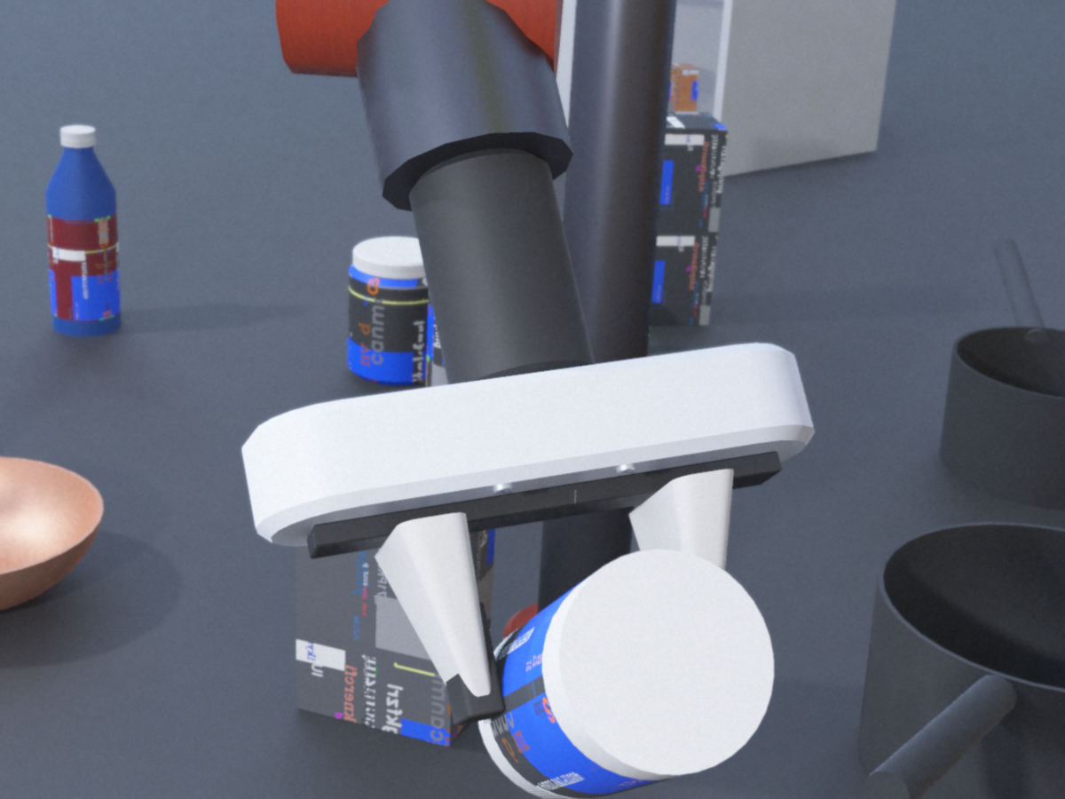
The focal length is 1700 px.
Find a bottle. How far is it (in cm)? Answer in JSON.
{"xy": [631, 679], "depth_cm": 38.2}
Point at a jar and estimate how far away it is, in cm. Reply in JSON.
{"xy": [388, 312], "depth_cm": 148.2}
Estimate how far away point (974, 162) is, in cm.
240.3
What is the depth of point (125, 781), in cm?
95.0
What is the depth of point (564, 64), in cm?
225.1
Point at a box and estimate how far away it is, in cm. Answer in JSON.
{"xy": [688, 218], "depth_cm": 165.9}
